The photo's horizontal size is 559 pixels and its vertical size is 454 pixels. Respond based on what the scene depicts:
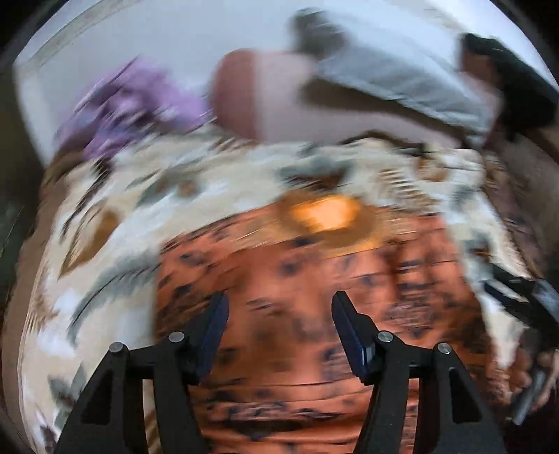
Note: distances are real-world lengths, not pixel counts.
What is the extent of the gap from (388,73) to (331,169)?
0.257 metres

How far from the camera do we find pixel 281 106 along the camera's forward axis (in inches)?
15.26

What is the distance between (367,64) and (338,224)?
32.8cm

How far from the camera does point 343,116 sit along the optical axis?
1.325 ft

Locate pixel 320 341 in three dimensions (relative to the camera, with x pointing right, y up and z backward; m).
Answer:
(0.045, -0.109, -0.208)

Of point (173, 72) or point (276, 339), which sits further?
point (173, 72)

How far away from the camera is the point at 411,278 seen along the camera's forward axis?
249 millimetres

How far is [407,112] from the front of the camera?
397mm

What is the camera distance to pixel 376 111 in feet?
1.302

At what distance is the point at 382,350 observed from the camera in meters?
0.067

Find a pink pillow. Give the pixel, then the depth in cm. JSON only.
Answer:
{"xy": [279, 105], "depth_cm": 38.7}

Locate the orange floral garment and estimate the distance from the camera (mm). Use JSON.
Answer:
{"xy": [297, 314], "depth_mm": 225}

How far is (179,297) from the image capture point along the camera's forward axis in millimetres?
224

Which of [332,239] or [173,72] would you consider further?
[173,72]

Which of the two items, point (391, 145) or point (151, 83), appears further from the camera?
point (391, 145)

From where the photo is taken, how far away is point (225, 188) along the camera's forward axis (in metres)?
0.338

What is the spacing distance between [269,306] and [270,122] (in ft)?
1.204

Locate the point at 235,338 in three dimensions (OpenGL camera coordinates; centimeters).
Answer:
(-4.6, -10.5, -20.7)

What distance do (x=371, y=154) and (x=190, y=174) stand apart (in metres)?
0.377
